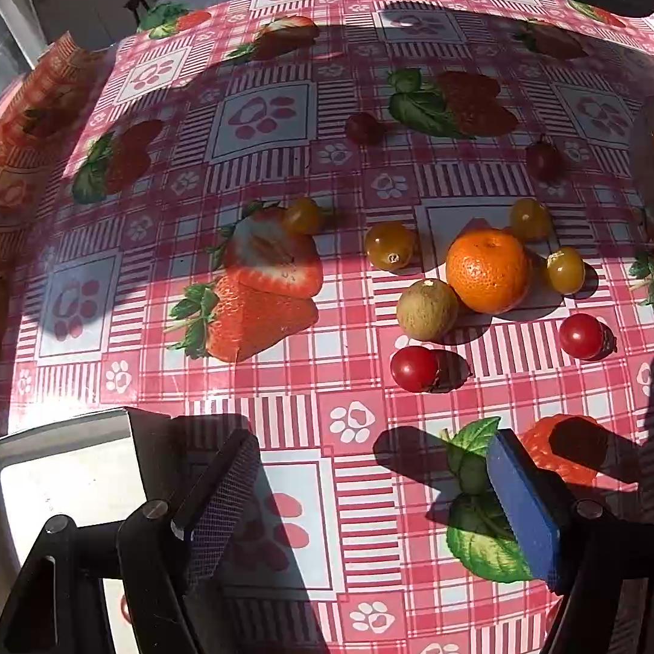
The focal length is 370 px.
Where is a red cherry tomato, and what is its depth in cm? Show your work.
Position in the image: (414, 362)
Edge pixels: (390, 368), (438, 368)
Span in pixels = 438 - 390 = 48 px
True span: about 2.0 cm
Depth = focal length * true span / span in pixels = 370 * 2.0 / 48 = 15.4 cm
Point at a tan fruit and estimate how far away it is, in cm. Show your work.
Position in the image: (427, 308)
Edge pixels: (403, 329), (452, 289)
Span in pixels = sqrt((452 - 403)^2 + (329 - 289)^2) = 63 px
True span: about 2.6 cm
Depth = focal length * true span / span in pixels = 370 * 2.6 / 63 = 15.3 cm
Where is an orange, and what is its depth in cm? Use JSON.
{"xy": [487, 265], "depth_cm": 14.4}
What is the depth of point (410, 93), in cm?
21.6
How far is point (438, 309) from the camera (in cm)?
14.8
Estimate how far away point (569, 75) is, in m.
0.227
